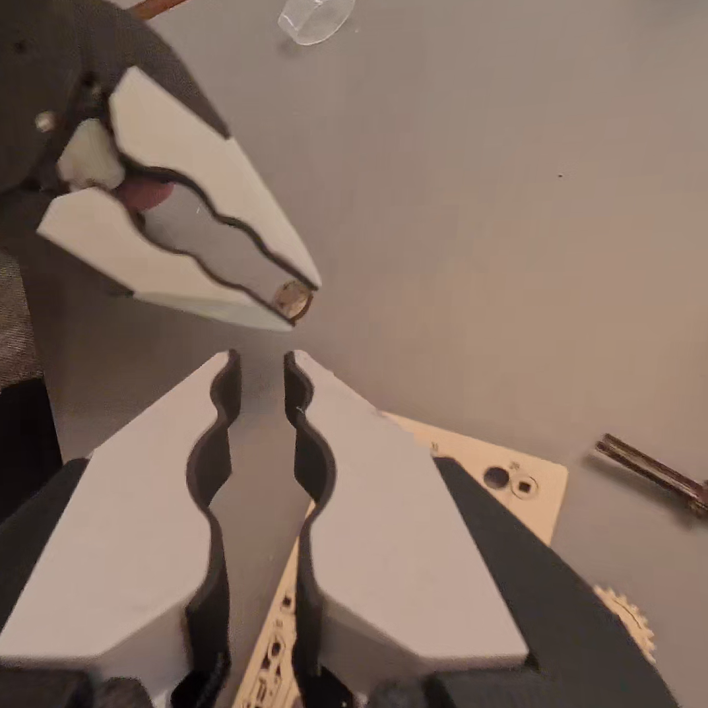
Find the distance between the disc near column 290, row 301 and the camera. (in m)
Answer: 0.223 m.
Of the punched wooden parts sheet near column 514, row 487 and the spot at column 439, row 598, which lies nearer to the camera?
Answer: The spot at column 439, row 598.
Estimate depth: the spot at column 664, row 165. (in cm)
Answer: 29.5 cm.
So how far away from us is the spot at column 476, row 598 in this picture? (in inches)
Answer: 2.8 in.
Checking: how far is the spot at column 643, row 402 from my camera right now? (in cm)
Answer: 24.1 cm.
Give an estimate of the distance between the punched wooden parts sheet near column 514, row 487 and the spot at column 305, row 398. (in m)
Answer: 0.133 m.
